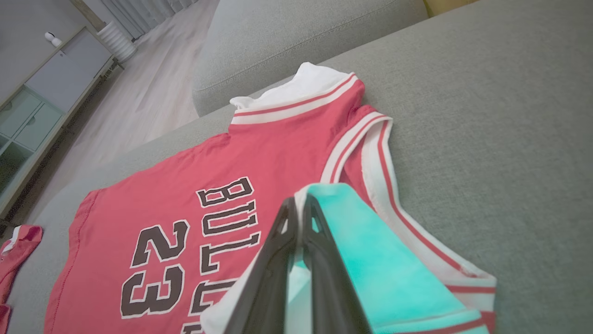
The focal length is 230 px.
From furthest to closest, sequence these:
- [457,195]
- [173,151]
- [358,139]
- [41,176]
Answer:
[41,176] > [173,151] > [358,139] > [457,195]

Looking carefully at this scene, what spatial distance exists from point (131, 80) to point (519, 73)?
109.68 inches

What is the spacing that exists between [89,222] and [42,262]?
0.367 feet

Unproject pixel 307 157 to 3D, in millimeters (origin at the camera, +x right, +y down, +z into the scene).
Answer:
(10, -26, 216)

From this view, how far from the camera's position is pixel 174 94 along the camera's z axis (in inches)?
58.83

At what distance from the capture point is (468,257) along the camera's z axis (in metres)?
0.137

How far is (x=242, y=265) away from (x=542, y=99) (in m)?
0.269

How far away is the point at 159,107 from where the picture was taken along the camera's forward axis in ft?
4.864

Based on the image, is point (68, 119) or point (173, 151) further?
point (68, 119)

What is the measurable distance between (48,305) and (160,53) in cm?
268.3

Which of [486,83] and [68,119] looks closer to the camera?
[486,83]

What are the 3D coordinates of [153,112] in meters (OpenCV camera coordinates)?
(-0.939, -0.475, 1.478)

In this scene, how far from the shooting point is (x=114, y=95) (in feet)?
6.921

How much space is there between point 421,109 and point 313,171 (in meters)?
0.112

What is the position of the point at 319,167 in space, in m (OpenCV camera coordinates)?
(0.020, -0.016, 0.200)

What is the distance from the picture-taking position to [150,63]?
2.196m

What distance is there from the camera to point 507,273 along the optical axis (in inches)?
4.98

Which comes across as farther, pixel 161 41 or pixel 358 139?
pixel 161 41

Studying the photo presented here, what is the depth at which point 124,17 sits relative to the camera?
3018 mm

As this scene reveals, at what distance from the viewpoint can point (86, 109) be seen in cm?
229.1

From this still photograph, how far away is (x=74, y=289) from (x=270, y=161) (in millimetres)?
286

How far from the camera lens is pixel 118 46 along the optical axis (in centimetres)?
261.1

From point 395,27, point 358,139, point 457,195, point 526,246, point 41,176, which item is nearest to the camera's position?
point 526,246
